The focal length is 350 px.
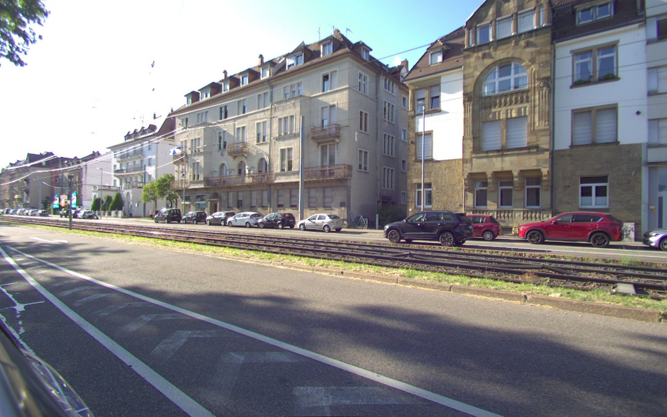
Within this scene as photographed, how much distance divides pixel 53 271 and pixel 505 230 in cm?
2346

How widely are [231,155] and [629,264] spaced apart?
125 feet

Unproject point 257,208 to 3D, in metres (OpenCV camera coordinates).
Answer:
(-8.02, 0.16, 39.46)

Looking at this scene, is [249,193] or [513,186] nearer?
[513,186]

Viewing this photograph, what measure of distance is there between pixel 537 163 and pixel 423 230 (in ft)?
34.1

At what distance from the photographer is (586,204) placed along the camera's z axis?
20714 millimetres

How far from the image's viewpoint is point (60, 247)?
13863 millimetres

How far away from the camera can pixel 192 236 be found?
20.5m

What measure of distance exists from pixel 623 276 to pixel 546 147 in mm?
14509

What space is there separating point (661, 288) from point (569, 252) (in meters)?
7.05

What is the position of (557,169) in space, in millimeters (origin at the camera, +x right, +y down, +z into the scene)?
(14107, -2289, 21367)

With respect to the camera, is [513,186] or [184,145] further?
[184,145]

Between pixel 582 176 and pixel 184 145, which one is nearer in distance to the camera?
pixel 582 176

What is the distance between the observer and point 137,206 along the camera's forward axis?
2633 inches

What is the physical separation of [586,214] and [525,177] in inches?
231

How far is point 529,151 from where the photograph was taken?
21.4 metres

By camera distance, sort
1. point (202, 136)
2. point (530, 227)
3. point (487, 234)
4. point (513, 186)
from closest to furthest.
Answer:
point (487, 234)
point (530, 227)
point (513, 186)
point (202, 136)

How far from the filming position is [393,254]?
1273 centimetres

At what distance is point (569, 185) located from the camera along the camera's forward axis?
20917mm

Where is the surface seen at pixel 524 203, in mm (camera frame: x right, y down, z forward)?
(12669, -256, 22370)

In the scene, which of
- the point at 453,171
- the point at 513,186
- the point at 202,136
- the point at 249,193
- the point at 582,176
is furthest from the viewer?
the point at 202,136

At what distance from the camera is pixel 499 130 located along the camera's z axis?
22837 millimetres

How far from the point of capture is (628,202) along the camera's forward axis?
19.3 meters
